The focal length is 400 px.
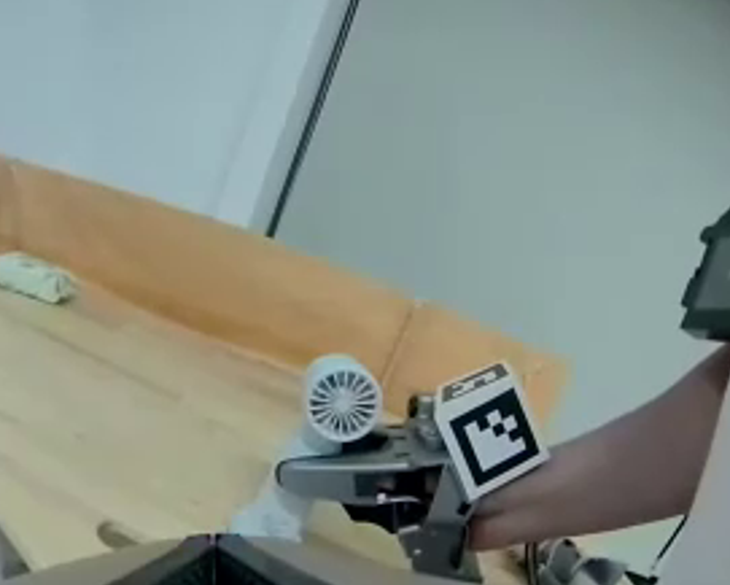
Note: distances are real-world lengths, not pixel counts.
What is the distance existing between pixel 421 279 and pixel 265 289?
48.6 cm

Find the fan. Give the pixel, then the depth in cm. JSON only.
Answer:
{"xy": [340, 400], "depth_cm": 30.0}

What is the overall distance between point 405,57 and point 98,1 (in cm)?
96.1

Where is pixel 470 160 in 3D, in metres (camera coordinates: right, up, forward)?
(0.313, 0.378, 1.232)

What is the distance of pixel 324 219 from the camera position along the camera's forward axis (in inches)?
47.90

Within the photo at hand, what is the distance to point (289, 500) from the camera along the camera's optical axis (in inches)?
11.76

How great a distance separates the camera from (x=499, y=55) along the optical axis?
4.036 feet

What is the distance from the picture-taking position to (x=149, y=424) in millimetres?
412

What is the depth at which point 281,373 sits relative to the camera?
87.0cm

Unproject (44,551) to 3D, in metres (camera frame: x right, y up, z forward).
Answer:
(-0.203, -0.179, 0.181)

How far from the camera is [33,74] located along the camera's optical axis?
945 millimetres

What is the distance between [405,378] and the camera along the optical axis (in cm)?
99.3

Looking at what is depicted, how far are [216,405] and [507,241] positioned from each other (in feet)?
3.216

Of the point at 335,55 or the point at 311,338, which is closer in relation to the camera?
the point at 311,338

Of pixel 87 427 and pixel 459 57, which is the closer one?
pixel 87 427

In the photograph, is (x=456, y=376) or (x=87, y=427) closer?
(x=87, y=427)

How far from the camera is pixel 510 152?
1.236m

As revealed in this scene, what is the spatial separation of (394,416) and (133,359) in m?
0.629
